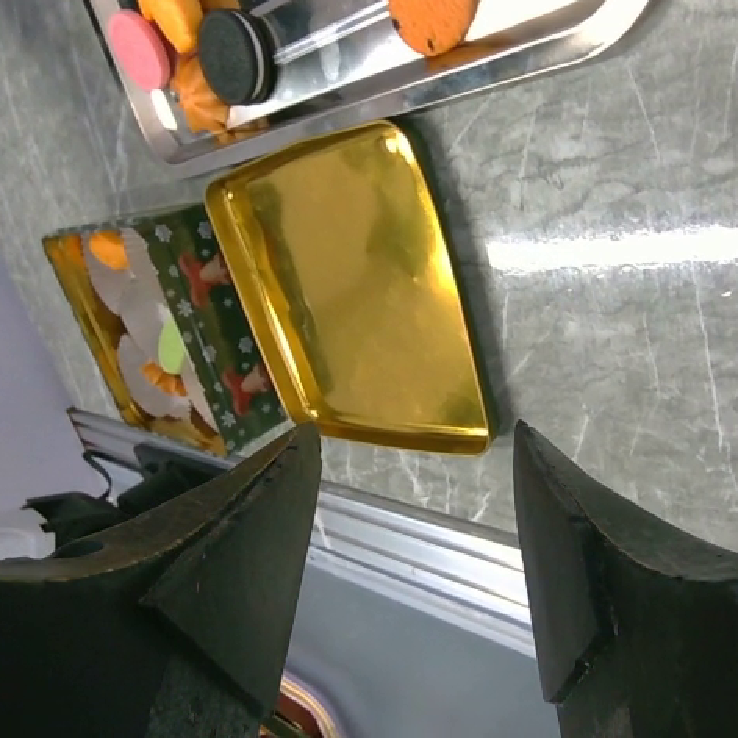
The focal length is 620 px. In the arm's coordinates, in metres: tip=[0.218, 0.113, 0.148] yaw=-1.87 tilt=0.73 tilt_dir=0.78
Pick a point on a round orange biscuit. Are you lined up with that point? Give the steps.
Round orange biscuit: pixel (432, 19)
Where the gripper would land if it went straight down: (643, 263)
Gap right in the image ~ -0.097 m
Gap up in the image ~ 0.082 m
Image right, in the arm's axes = (cos(yaw), sin(yaw)) = (cos(-1.87), sin(-1.87)) = (-0.295, -0.956)
Image up, in the arm's axes = (-sin(yaw), cos(yaw)) = (0.956, -0.295)
Move = gap right * image right + gap up * image up = -0.097 * (-0.295, -0.956) + 0.082 * (0.956, -0.295) = (0.107, 0.069) m
Goal = tip + move = (0.218, 0.113) + (0.107, 0.069) = (0.325, 0.182) m
Length of the move = sqrt(0.107**2 + 0.069**2) = 0.127 m
Lined up (within 0.02 m)? 0.127 >= 0.02, so no
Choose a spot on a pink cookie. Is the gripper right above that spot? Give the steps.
Pink cookie: pixel (136, 44)
Where the gripper would land if it went straight down: (643, 263)
Gap right in the image ~ -0.310 m
Gap up in the image ~ 0.066 m
Image right, in the arm's axes = (cos(yaw), sin(yaw)) = (cos(-1.87), sin(-1.87)) = (-0.295, -0.956)
Image up, in the arm's axes = (-sin(yaw), cos(yaw)) = (0.956, -0.295)
Move = gap right * image right + gap up * image up = -0.310 * (-0.295, -0.956) + 0.066 * (0.956, -0.295) = (0.155, 0.277) m
Goal = tip + move = (0.218, 0.113) + (0.155, 0.277) = (0.373, 0.390) m
Length of the move = sqrt(0.155**2 + 0.277**2) = 0.317 m
Lined up (within 0.02 m)? 0.317 >= 0.02, so no
